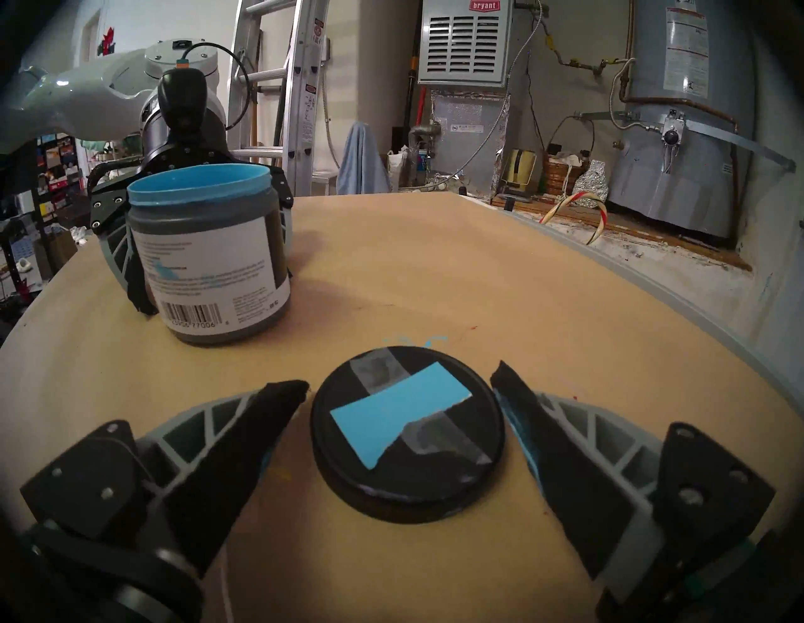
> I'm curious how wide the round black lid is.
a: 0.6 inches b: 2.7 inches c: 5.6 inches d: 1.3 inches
b: 2.7 inches
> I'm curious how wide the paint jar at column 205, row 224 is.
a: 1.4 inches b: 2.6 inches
b: 2.6 inches
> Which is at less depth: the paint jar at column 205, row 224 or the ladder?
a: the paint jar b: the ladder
a: the paint jar
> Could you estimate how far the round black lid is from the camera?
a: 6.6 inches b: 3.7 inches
b: 3.7 inches
